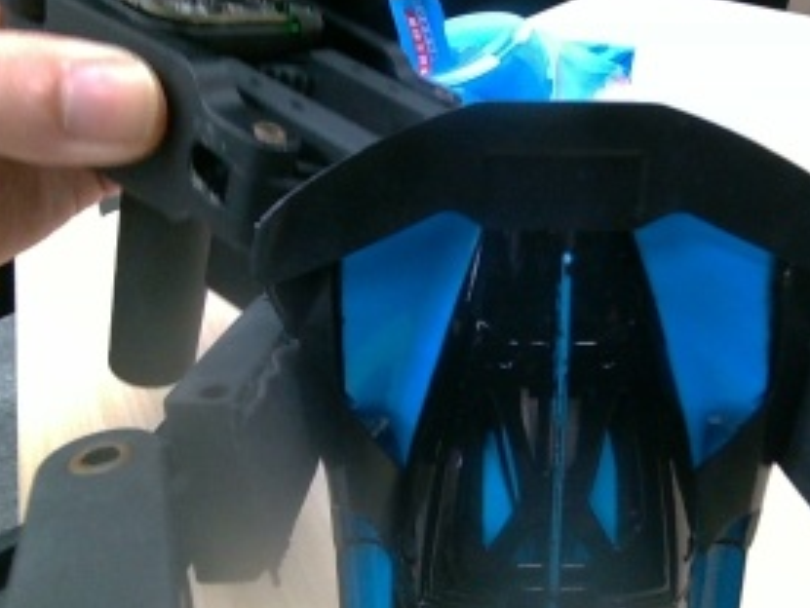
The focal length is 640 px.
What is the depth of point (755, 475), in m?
0.080
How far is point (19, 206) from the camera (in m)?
0.160
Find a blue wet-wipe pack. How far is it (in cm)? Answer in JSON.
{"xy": [481, 54], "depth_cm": 34.9}
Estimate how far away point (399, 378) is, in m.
0.076
